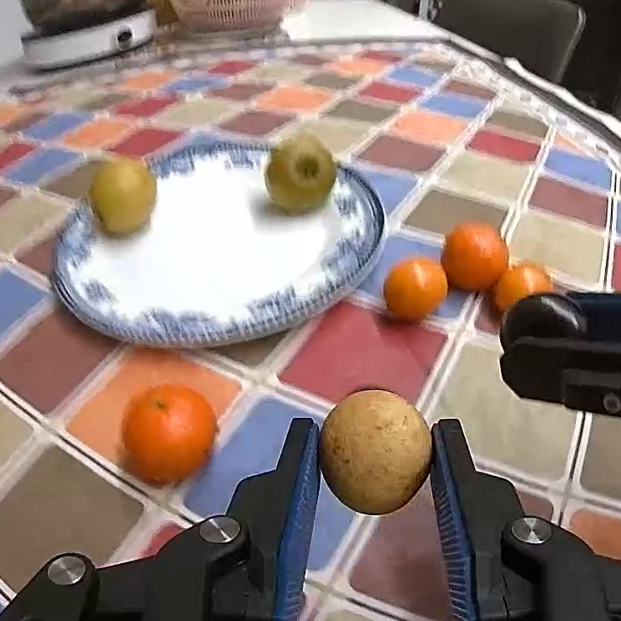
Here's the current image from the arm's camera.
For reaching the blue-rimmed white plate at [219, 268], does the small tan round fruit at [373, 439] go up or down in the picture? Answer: up
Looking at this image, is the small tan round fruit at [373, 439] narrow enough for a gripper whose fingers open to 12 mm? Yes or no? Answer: no
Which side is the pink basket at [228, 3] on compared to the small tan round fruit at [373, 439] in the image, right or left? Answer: left
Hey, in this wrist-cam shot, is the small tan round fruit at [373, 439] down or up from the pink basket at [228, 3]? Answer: down
